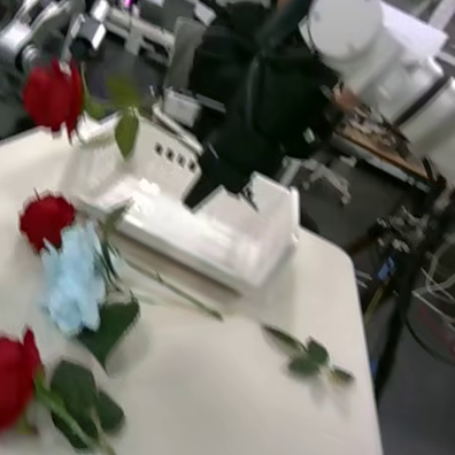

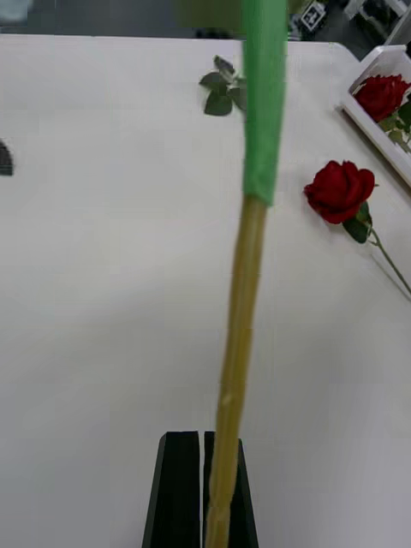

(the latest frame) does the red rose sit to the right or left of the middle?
Right.
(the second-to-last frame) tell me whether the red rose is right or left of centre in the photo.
Left.
